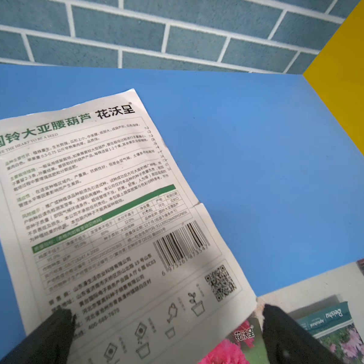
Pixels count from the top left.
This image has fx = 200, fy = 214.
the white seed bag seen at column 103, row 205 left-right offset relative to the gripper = Left by 1.5 in
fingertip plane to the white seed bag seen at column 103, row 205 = 1.7 in
